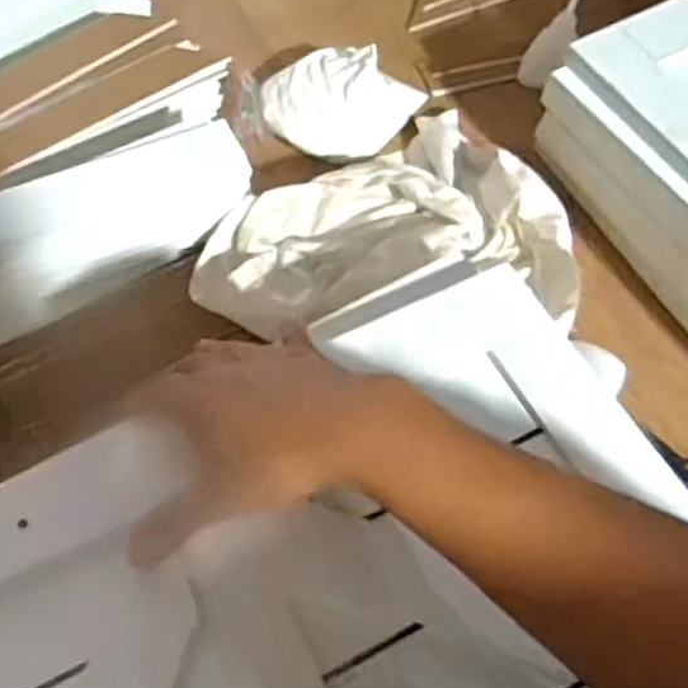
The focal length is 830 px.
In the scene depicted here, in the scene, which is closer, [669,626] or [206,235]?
[669,626]

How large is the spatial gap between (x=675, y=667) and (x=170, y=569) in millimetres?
198

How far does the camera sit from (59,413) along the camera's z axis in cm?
51.7

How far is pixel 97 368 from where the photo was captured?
0.529 metres

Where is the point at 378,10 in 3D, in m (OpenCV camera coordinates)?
(0.031, -0.299, 0.717)

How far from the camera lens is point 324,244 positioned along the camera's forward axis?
549mm

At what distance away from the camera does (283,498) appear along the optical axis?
0.339 meters

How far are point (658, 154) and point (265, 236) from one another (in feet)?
0.823

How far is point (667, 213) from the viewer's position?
1.798 ft

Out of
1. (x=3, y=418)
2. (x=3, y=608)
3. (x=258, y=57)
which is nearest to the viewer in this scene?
(x=3, y=608)

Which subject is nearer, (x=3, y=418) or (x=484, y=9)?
(x=3, y=418)

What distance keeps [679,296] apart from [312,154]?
0.904ft

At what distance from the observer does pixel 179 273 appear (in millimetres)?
556

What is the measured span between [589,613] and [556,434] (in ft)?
0.471

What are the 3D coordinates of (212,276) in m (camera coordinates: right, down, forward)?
(-0.089, -0.046, 0.545)

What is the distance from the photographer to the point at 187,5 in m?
0.687

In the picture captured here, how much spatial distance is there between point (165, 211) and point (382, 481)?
286 mm

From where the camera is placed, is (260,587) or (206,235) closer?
(260,587)

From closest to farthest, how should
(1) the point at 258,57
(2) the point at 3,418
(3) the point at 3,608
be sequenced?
(3) the point at 3,608 < (2) the point at 3,418 < (1) the point at 258,57

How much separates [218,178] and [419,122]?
0.613 feet

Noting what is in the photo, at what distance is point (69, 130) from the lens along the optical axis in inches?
21.83

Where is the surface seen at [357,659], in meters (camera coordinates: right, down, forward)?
(0.003, 0.133, 0.377)

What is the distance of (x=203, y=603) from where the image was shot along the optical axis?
0.369m
